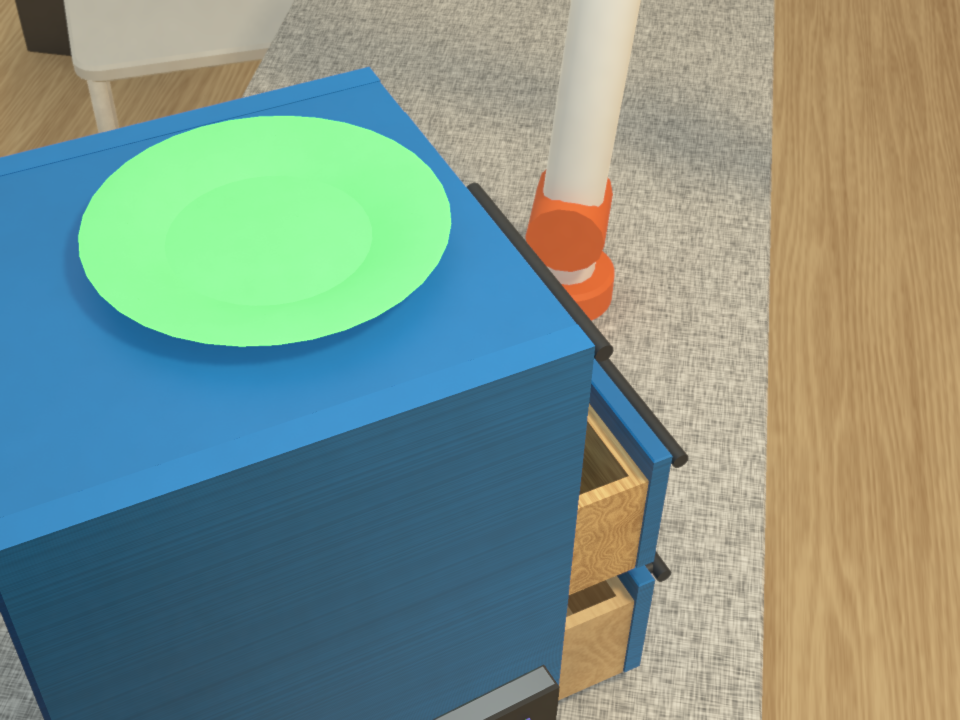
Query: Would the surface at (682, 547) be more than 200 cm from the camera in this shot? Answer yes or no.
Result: no
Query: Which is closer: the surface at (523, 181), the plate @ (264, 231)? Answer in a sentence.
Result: The plate @ (264, 231) is nearer.
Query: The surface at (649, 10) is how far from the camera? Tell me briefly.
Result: Roughly 153.2 cm from the viewpoint.
